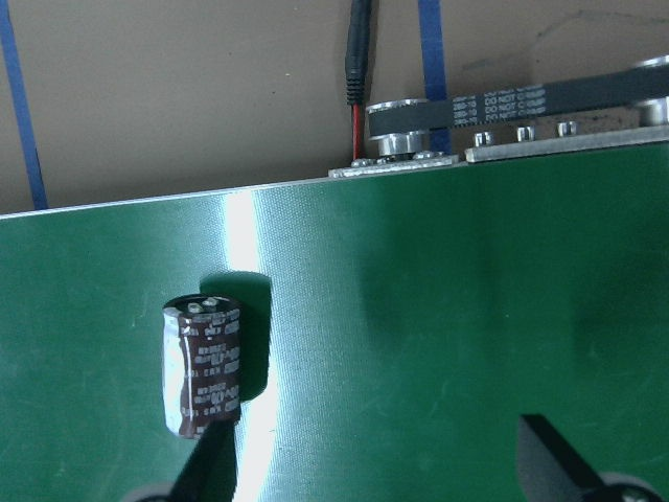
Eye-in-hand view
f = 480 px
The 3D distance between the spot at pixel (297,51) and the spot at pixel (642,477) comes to 24.0 centimetres.
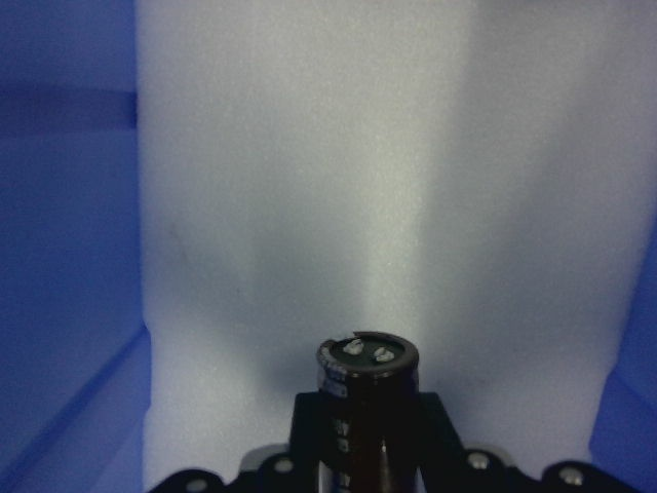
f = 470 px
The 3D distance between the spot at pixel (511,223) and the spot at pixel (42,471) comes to 17.2 centimetres.
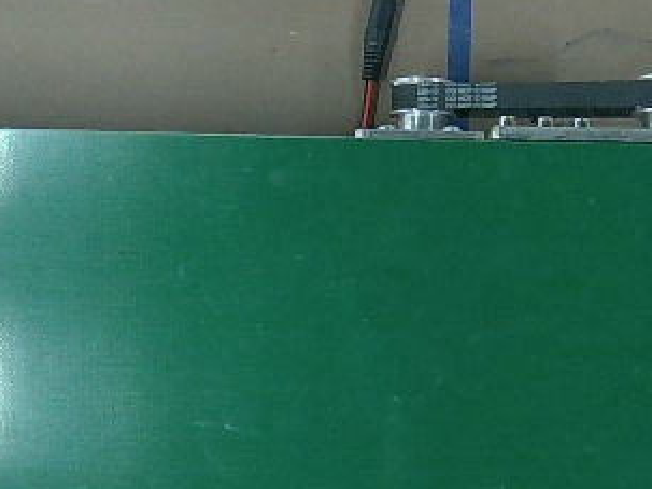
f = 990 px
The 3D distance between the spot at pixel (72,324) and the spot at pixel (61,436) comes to 4.2 centimetres.
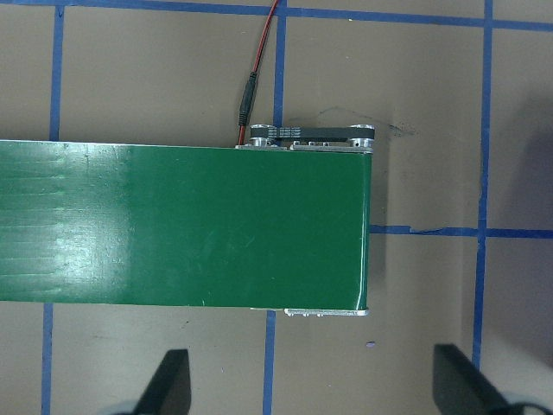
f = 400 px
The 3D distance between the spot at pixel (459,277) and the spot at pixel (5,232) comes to 47.2 centimetres.
